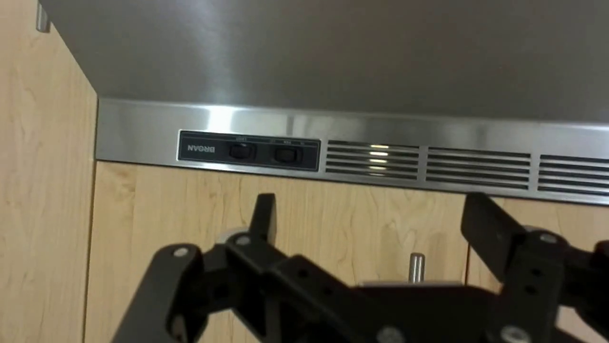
depth from camera for the black switch panel @ (x=265, y=152)
(in centimetres) Round it. Say it as you would aloud. thirty-three centimetres
Teleop here, how wide is the black switch panel @ (x=265, y=152) so I can set the jaws in centimetres? Round it. Say it as you would aloud. three centimetres
How long is the black switch panel @ (x=265, y=152), as best you can tell in centimetres? Round it. Say it as you would aloud. fourteen centimetres
